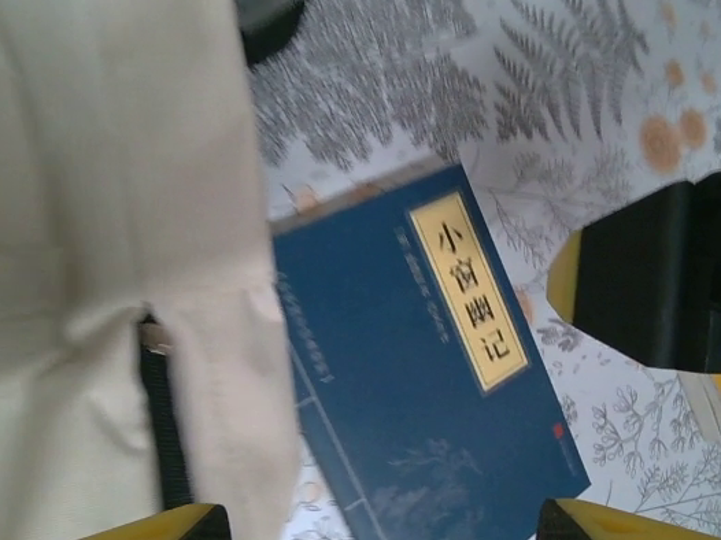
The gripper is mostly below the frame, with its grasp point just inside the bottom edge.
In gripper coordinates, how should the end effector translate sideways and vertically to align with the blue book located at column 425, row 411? right: 2.1 cm and down: 6.7 cm
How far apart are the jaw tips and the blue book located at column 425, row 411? approximately 15.0 cm
